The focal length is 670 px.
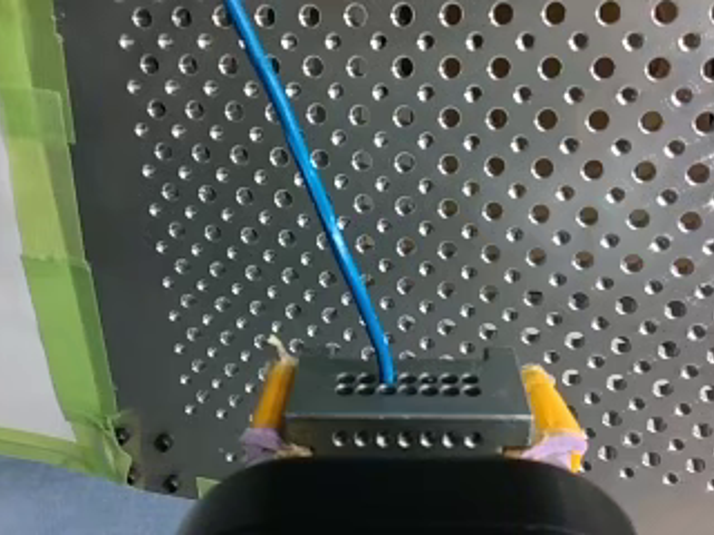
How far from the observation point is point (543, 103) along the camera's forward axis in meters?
0.270

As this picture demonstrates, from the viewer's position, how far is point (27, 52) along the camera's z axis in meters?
0.336

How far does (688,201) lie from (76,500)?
0.505 meters

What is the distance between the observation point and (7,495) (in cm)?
55.5

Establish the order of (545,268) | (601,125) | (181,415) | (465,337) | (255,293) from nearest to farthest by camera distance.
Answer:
(601,125) → (545,268) → (465,337) → (255,293) → (181,415)

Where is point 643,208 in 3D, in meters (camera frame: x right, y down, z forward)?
(0.119, -0.025, 0.272)

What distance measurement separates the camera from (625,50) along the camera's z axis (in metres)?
0.253

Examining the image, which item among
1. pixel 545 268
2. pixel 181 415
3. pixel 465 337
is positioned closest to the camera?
pixel 545 268

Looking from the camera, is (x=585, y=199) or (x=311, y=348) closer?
(x=585, y=199)

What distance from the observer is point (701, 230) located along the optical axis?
0.268 m

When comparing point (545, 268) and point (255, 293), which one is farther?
point (255, 293)

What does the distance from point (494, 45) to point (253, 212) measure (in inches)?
5.39

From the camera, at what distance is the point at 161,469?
417 mm

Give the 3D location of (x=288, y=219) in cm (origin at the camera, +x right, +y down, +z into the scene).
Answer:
(-3.3, -2.3, 32.6)

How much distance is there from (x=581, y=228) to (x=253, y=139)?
0.504 feet

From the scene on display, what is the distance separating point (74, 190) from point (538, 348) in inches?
9.75

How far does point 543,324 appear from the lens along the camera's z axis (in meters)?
0.305

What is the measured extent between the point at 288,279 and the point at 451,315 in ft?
0.277

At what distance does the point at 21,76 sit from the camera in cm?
34.2

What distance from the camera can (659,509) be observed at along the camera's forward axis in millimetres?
322

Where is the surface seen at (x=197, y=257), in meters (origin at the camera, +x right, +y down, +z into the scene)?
(-0.081, -0.005, 0.350)

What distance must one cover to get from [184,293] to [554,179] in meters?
0.199
